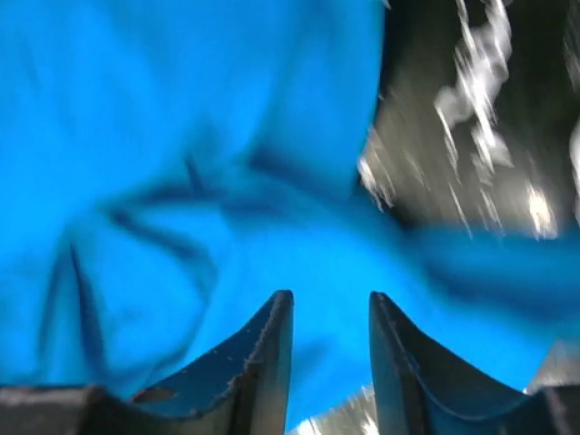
(1) Depth reading at the surface at (398,179)? Use millimetres. No need to be exact. Just the number.
Solution: 224
(2) For this image, determine the depth of the surface at (355,1). Use millimetres. No need to be exact. Just the number.
Solution: 196
(3) Quick one: depth of the surface at (485,208)? Use millimetres. No need to be exact. Just the number.
Solution: 213
(4) For this image, determine the depth of the surface at (243,188). Use millimetres. No need to be exact. Just the number.
Solution: 242
(5) Need depth of the surface at (449,105) from the camera. Use millimetres. No need to be exact. Just the number.
Solution: 201
(6) What's the distance to the surface at (555,281) from the camera position? Use millimetres. No need to be exact. Just the number.
Solution: 211
(7) Tell me the distance from the viewpoint to the surface at (36,261). Use millimetres. No need to be exact. Just the number.
Solution: 281
(8) need distance the surface at (555,281) to the surface at (398,179)
Use millimetres. No need to be exact. Just the number.
Solution: 86
